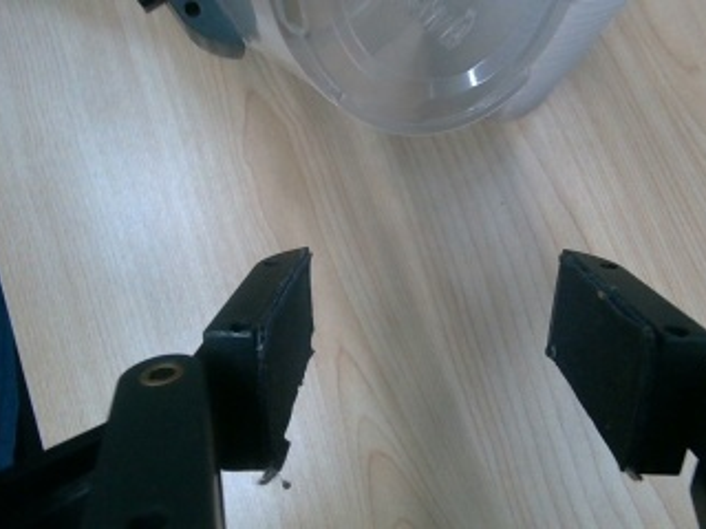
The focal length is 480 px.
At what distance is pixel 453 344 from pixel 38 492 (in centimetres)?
17.3

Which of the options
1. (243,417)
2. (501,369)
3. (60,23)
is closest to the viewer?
(243,417)

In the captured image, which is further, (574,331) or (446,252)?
(446,252)

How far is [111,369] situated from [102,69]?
138mm

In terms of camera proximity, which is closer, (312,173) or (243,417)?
(243,417)

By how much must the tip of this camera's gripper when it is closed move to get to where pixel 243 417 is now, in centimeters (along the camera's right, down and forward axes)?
(-3.2, 1.6, -4.0)

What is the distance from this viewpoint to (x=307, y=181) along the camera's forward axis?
224 millimetres

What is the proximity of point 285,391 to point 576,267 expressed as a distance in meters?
0.059

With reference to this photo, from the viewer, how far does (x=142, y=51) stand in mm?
232

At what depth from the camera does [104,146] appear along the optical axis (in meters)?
0.224

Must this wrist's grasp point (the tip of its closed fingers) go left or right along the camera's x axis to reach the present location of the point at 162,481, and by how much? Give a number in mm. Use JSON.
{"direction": "left", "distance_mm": 36}

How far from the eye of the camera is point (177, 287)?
214 mm

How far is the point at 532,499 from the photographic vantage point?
0.667 feet

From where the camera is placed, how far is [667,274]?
22.2 cm

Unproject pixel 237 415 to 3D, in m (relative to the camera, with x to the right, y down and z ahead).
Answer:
(-0.017, 0.022, 0.071)

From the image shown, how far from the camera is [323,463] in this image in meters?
0.204

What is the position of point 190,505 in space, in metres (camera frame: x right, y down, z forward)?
(-0.016, 0.024, 0.048)

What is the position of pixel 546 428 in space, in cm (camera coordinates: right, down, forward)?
(8.7, 7.4, 20.8)

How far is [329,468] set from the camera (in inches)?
8.01

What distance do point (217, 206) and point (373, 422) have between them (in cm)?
11.8

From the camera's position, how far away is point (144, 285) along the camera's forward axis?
21.4 centimetres

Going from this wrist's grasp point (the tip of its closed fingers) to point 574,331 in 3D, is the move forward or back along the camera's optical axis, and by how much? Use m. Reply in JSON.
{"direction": "back", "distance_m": 0.020}

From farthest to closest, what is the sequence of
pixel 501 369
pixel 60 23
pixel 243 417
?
pixel 60 23 > pixel 501 369 > pixel 243 417

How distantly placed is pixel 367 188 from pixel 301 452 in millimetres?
120

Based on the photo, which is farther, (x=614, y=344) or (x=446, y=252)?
(x=446, y=252)

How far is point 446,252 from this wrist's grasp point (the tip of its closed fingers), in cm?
11.3

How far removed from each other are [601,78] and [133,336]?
25.6 cm
